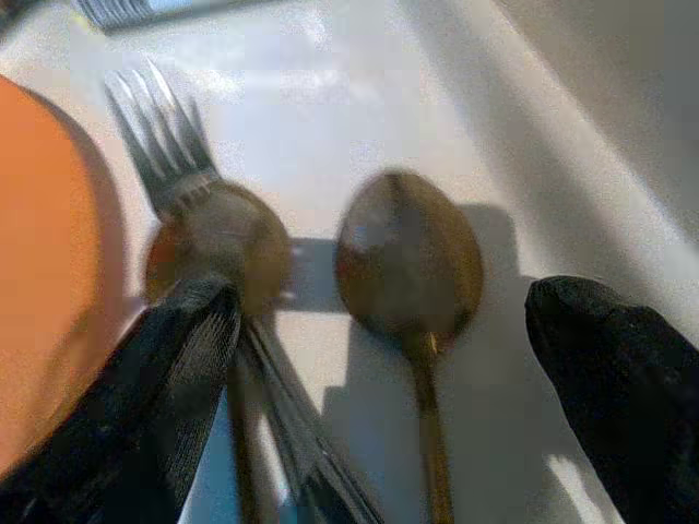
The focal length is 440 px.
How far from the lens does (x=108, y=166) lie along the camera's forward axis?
15.0 centimetres

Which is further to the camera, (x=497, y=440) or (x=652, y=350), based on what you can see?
(x=497, y=440)

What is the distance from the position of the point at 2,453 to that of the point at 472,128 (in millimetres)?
142

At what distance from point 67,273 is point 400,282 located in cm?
9.0

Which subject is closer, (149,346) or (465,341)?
(149,346)

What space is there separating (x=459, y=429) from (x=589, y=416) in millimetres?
29

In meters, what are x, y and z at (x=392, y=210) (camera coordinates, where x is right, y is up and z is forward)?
(0.012, 0.014, 0.131)

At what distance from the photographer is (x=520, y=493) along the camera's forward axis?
8.9cm

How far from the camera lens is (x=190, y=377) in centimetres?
7.3

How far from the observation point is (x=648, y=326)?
2.74 inches

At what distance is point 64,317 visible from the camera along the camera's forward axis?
0.111 meters

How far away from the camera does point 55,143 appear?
0.153 metres

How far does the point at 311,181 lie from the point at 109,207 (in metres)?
0.064

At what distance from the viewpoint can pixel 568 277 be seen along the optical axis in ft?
0.301

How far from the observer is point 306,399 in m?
0.105

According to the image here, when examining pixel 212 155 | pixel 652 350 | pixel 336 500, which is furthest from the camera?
pixel 212 155

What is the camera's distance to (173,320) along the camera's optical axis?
0.244ft

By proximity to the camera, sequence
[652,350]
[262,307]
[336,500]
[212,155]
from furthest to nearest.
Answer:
[212,155]
[262,307]
[336,500]
[652,350]

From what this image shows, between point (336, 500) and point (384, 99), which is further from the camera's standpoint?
point (384, 99)

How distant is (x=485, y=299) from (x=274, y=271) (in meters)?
0.057

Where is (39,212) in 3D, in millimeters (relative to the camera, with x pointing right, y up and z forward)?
(-92, 13, 129)

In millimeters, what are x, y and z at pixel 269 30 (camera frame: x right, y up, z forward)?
(-37, 102, 199)
